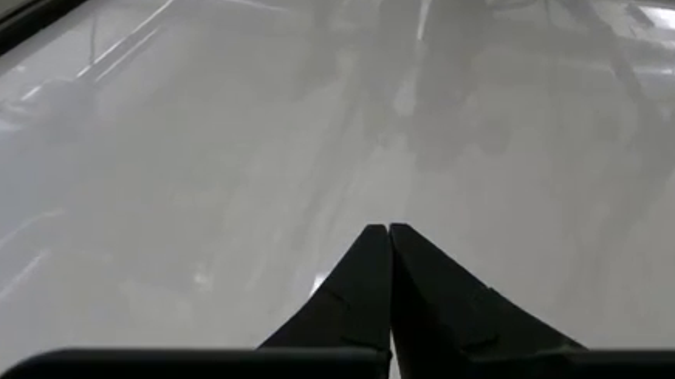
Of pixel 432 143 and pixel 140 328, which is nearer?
pixel 140 328

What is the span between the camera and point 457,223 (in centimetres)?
29.7

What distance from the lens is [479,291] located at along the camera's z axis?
7.4 centimetres

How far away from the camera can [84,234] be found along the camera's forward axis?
0.270 metres

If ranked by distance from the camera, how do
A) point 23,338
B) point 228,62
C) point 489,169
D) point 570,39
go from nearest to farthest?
1. point 23,338
2. point 489,169
3. point 228,62
4. point 570,39

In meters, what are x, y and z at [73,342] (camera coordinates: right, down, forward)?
(-0.117, 0.068, 0.226)

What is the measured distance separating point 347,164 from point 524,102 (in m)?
0.171

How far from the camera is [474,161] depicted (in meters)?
0.342

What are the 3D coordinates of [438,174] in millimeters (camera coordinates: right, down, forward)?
(67, -10, 330)

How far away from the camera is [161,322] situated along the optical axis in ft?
0.777

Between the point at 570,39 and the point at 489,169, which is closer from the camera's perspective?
the point at 489,169

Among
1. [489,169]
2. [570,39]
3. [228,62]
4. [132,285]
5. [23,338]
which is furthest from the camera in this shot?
[570,39]

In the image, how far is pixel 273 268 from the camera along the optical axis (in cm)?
26.4

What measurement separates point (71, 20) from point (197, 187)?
0.256m

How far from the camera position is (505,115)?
1.269ft

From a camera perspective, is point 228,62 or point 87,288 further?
point 228,62

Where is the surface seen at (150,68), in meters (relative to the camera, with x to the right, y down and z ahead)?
(-0.148, -0.096, 0.395)

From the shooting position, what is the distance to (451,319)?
6.6cm

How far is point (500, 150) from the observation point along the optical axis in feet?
1.158

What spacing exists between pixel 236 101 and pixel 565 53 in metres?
0.316

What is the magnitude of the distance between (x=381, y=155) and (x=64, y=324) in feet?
0.677

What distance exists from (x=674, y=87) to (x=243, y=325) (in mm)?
428

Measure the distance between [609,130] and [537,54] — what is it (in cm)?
11.7
